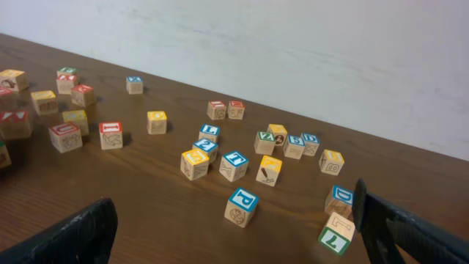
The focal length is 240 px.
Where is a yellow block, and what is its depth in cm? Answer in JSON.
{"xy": [271, 163], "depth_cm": 36.1}
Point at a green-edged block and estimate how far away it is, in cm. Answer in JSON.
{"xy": [331, 239], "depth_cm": 28.5}
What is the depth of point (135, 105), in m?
0.496
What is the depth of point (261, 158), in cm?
42.2
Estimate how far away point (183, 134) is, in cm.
43.8
